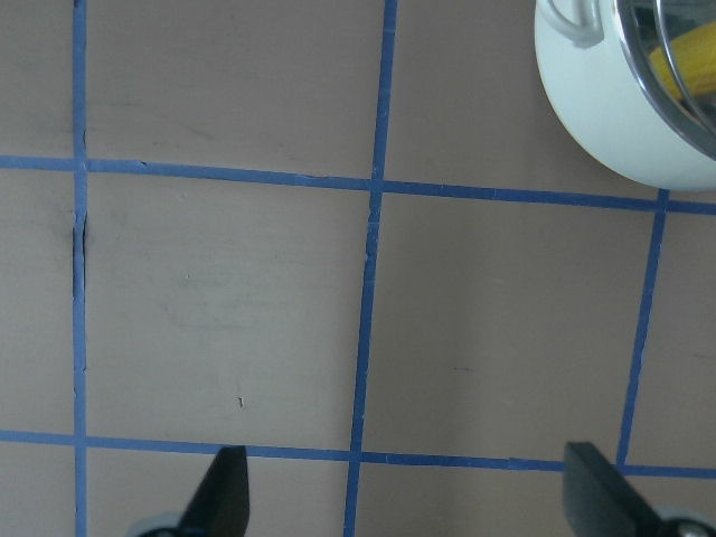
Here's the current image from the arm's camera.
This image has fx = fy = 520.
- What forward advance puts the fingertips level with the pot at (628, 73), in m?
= 0.155
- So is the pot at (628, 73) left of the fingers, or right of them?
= right
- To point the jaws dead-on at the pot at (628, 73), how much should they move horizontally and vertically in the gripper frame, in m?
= 0.143 to the right, then 0.156 up
